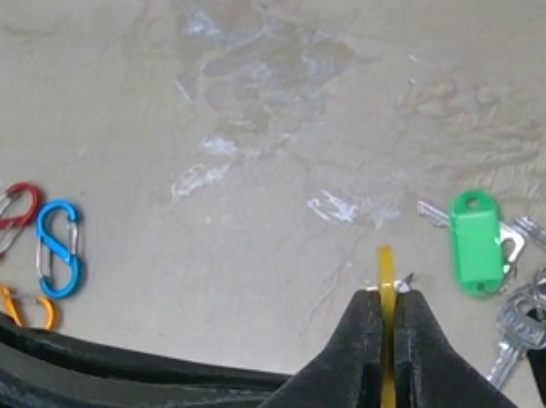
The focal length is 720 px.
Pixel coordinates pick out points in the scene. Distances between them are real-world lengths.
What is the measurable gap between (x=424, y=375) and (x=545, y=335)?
0.708 ft

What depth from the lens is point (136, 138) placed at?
1.302 ft

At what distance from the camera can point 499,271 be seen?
30.2cm

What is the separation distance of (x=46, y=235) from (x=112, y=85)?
0.288ft

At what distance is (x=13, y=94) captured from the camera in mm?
435

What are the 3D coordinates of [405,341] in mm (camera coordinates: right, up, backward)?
(21, -22, -111)

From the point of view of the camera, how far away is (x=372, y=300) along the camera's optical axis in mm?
136

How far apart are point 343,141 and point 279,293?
0.080 m

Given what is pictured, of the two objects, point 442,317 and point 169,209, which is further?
point 169,209

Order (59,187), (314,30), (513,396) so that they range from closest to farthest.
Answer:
1. (513,396)
2. (314,30)
3. (59,187)

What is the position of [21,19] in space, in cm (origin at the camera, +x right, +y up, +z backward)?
(-14.4, 10.7, -44.9)

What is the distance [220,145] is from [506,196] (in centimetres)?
14.7

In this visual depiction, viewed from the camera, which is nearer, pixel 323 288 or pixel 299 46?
pixel 323 288

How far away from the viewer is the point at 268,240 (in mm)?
352

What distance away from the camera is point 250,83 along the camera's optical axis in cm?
38.1

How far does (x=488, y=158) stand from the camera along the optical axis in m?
0.323

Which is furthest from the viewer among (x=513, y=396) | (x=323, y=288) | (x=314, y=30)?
(x=314, y=30)

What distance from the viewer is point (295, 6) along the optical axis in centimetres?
38.4

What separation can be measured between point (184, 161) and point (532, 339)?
195 mm

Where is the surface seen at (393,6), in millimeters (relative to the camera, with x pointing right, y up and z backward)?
(61, 100, -363)

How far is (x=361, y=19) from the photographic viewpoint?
14.48 inches

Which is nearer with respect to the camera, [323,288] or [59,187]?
[323,288]

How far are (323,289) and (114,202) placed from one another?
125 millimetres
